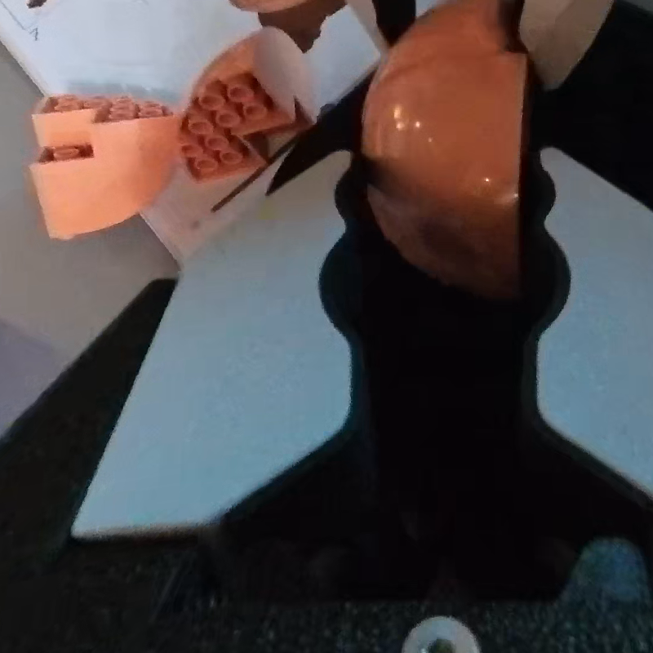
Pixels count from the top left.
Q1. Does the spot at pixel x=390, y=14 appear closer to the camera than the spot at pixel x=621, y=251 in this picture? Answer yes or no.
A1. no

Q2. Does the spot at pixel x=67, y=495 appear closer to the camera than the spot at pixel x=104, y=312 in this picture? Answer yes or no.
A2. yes

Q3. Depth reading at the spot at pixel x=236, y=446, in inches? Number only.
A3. 3.0

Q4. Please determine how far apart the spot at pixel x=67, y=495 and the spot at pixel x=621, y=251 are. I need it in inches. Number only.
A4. 3.0

